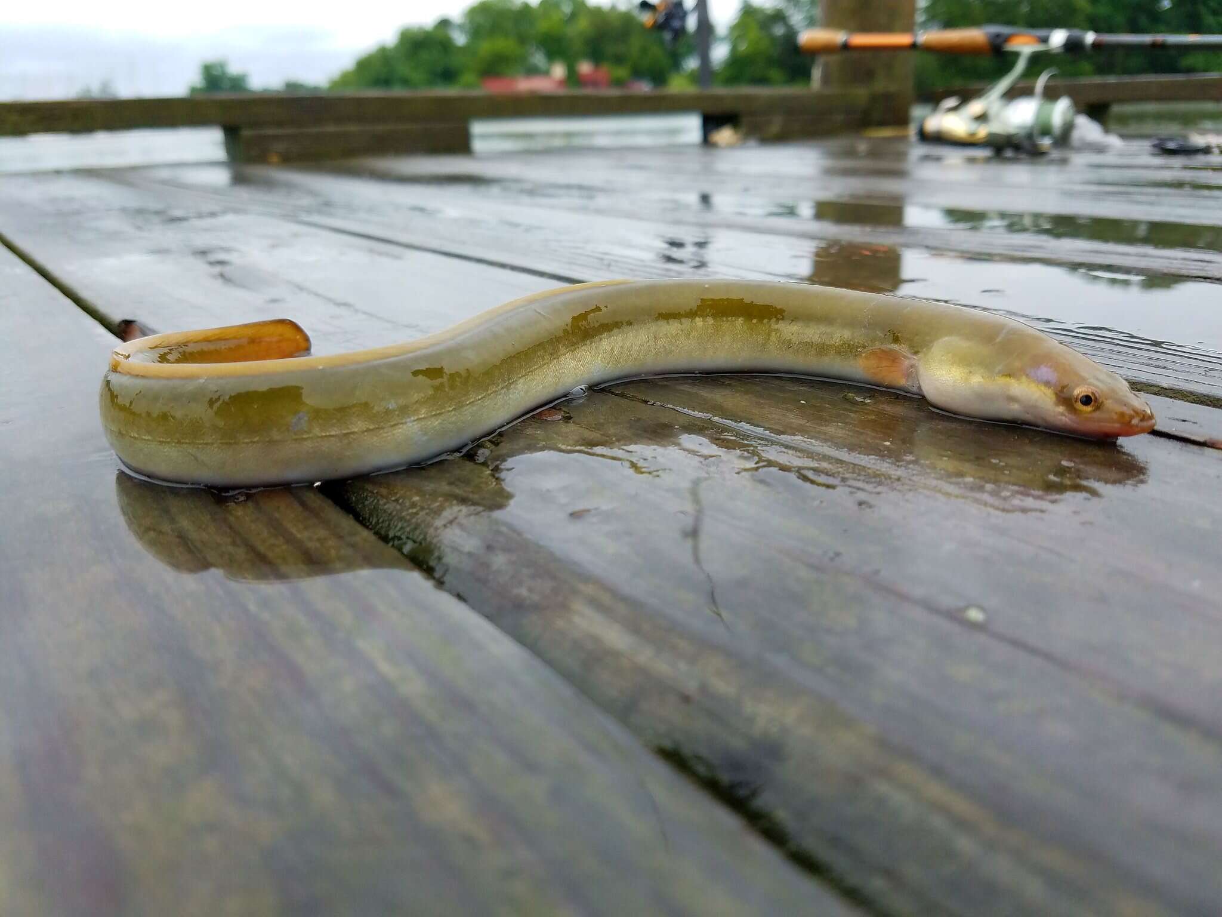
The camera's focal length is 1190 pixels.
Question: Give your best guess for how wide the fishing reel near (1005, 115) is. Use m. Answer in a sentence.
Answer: In reality, the fishing reel near (1005, 115) is 0.073 m wide.

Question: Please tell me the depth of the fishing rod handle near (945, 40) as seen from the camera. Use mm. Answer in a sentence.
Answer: The fishing rod handle near (945, 40) lies at roughly 952 mm from the camera.

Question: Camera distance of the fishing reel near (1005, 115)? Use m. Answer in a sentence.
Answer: The range from the camera to the fishing reel near (1005, 115) is 0.897 m.

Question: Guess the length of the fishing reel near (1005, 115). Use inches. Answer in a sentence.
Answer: The span of the fishing reel near (1005, 115) along its longest direction is 4.7 in.

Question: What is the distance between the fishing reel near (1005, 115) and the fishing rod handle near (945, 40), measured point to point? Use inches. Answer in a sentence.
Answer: The fishing reel near (1005, 115) and the fishing rod handle near (945, 40) are 3.9 in apart.

